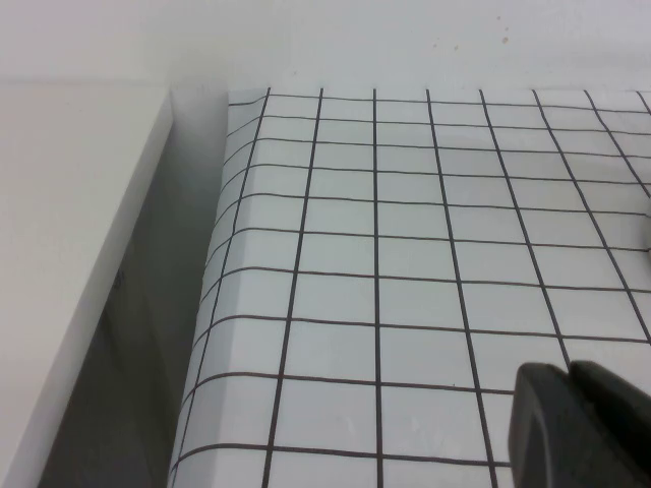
Depth reading at the spot at (x=240, y=218)?
A) 23.1 cm
B) 39.8 cm
B) 39.8 cm
Distance of the spot at (x=158, y=207) from the lens?
A) 61.8 cm
B) 31.7 cm
A) 61.8 cm
how far is it the spot at (x=590, y=84) to the spot at (x=371, y=260)
A) 32.1 cm
B) 19.8 cm
A) 32.1 cm
Using depth, how far is the spot at (x=158, y=207) from the spot at (x=544, y=15)?
A) 73.2 cm
B) 39.5 cm
B) 39.5 cm
Camera-to-spot at (x=291, y=157) range?
A) 19.5 cm
B) 45.3 cm
C) 29.7 cm
D) 12.8 cm
B) 45.3 cm
